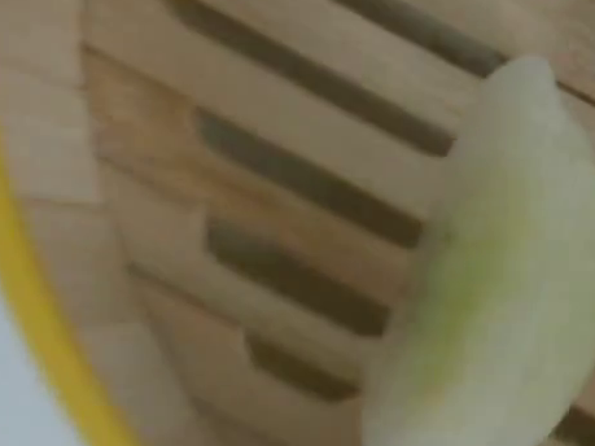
Q1. camera to the surface at x=222, y=387 distance pls
Report lengths in meters. Round it. Number only.
A1. 0.18

Q2. Taking depth into account, what's the distance between the surface at x=543, y=57 and the surface at x=383, y=262, in meters? Round it. Number only.
A2. 0.04

Q3. What is the depth value of the surface at x=329, y=419, in meters? Round it. Number only.
A3. 0.18

